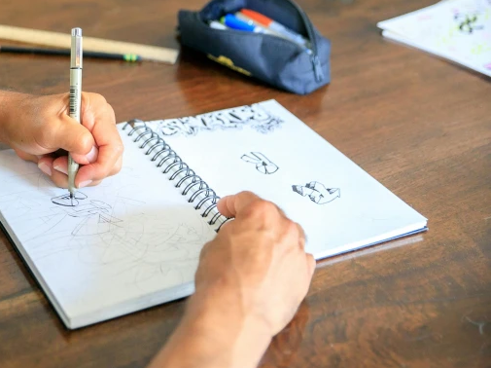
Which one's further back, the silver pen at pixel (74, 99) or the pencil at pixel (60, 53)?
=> It's the pencil.
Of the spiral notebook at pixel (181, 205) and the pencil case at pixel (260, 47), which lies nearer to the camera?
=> the spiral notebook
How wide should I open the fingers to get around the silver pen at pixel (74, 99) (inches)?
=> About 0.4 in, judging by the image.
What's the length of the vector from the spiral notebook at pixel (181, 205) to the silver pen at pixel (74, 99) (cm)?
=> roughly 11.9 cm
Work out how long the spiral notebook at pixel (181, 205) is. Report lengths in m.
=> 0.293 m or so.
